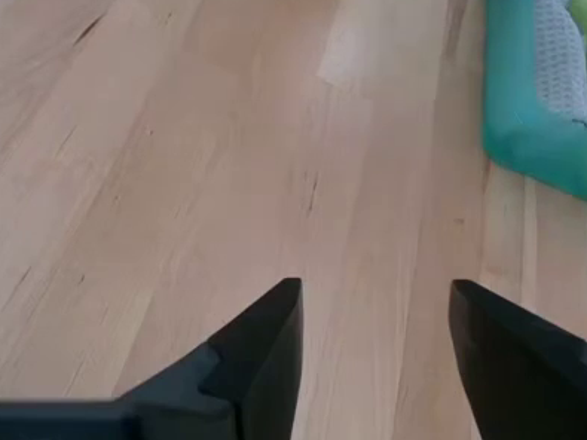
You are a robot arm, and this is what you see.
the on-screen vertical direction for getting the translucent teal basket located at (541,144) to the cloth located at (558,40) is up
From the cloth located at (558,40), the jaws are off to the left as seen in the photo.
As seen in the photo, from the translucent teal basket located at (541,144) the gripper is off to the left.
